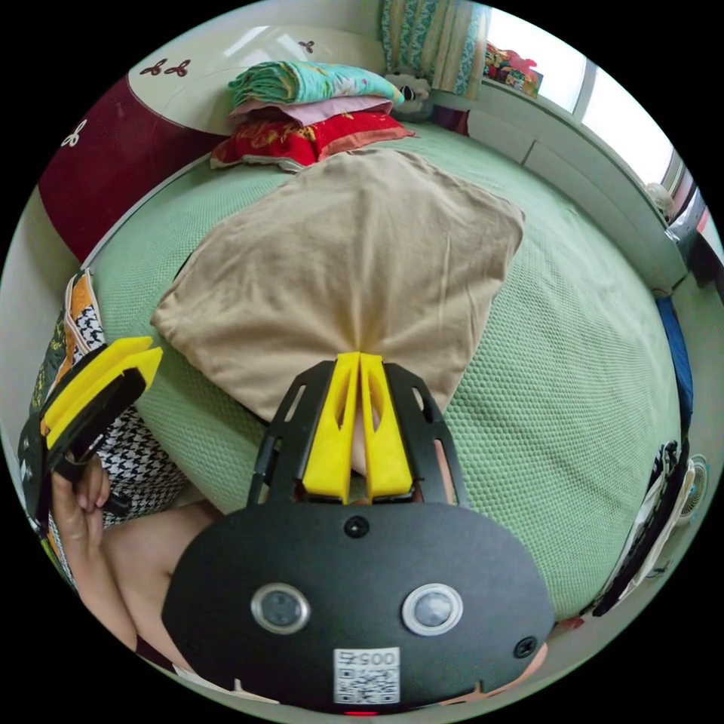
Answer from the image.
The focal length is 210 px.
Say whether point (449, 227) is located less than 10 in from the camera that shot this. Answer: yep
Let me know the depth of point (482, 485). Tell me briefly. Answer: About 6.0 in.
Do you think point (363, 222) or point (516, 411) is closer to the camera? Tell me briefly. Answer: Point (363, 222), by the look of it.
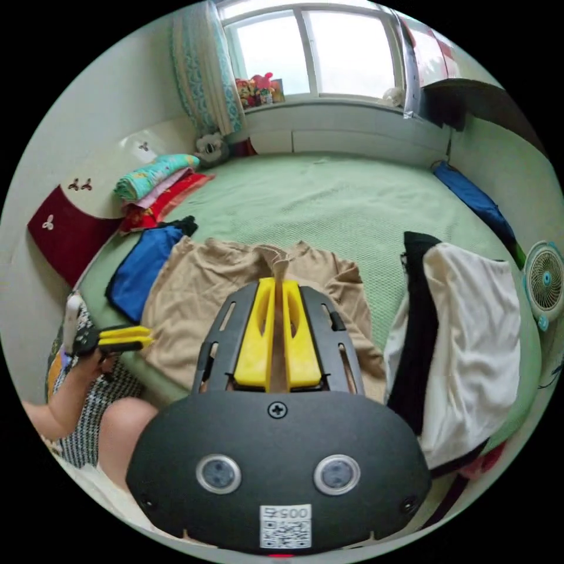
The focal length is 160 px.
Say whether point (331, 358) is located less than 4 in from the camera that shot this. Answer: yep
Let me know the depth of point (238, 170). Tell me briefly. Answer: About 35.4 in.
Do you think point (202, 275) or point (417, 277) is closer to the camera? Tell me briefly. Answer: Point (417, 277), by the look of it.
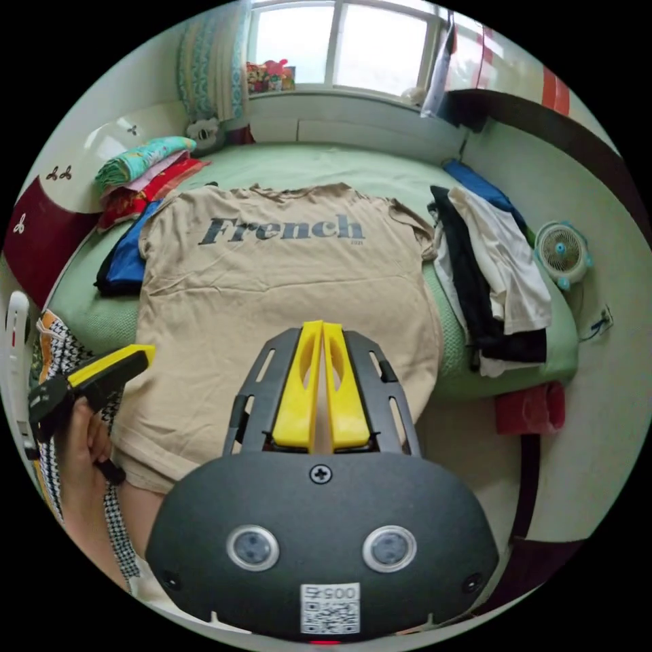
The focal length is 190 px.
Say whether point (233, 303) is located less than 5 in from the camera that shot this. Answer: nope
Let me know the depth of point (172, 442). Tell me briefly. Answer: About 6.3 in.
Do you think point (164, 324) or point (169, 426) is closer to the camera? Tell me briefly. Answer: Point (169, 426), by the look of it.
